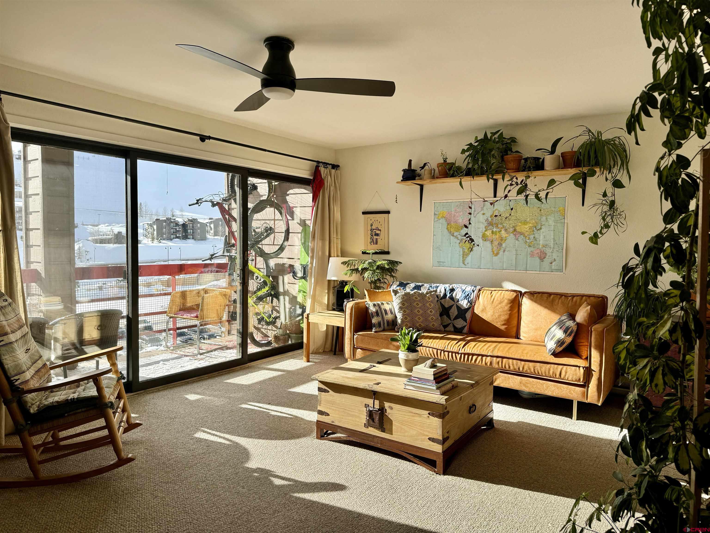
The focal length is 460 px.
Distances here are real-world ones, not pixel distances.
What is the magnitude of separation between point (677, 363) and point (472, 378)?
217cm

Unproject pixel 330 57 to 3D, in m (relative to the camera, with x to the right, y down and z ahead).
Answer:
(-0.16, -1.36, 3.02)

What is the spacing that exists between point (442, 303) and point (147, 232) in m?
2.92

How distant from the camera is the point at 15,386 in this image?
8.27 ft

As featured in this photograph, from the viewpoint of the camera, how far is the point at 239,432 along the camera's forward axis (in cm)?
326

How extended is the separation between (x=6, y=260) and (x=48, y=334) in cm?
71

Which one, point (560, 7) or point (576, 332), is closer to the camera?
point (560, 7)

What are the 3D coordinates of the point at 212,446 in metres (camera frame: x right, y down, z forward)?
(-0.94, 1.18, 3.05)

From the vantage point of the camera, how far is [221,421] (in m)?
3.45

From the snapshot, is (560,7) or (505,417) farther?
(505,417)

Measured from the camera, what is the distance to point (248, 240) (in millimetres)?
5055

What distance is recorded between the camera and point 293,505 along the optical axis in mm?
2359

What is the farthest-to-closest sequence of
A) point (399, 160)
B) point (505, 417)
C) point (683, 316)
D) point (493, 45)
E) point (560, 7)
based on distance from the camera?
point (399, 160), point (505, 417), point (493, 45), point (560, 7), point (683, 316)

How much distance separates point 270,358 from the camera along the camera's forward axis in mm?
5352

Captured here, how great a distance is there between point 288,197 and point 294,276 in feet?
3.16

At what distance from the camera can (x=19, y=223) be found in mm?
3354

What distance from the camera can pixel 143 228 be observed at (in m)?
4.12

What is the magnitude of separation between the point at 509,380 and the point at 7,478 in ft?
11.2

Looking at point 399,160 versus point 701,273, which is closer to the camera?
point 701,273

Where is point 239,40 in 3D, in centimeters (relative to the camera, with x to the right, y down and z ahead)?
(-70, -136, 278)

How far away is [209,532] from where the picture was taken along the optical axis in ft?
7.00

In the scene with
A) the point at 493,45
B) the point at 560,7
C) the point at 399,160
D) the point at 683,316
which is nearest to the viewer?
the point at 683,316

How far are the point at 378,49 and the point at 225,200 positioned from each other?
2.54 m
